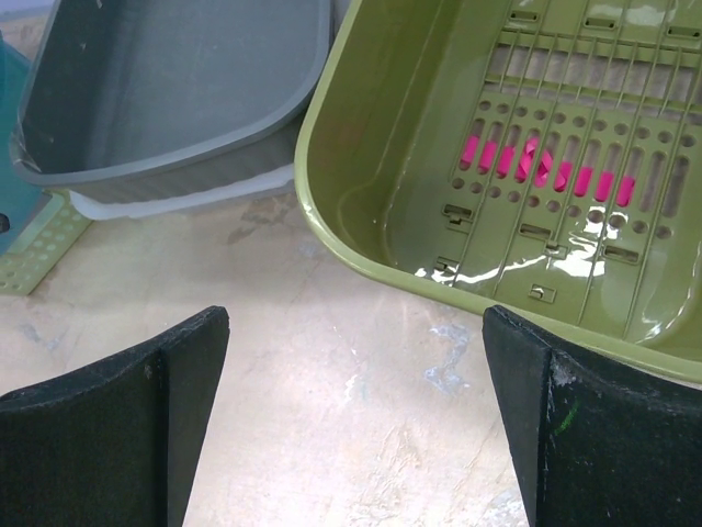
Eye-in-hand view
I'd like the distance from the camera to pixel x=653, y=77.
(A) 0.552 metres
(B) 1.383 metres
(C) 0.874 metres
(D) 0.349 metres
(D) 0.349 metres
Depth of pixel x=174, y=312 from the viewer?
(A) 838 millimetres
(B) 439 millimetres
(B) 439 millimetres
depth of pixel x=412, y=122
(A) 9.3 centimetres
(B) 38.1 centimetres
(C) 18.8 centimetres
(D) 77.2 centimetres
(B) 38.1 centimetres
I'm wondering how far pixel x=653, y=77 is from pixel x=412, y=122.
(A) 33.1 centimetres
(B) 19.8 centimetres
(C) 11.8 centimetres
(B) 19.8 centimetres
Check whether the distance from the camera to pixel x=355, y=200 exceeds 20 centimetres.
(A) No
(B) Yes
(B) Yes
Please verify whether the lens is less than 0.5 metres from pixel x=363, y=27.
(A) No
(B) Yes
(B) Yes
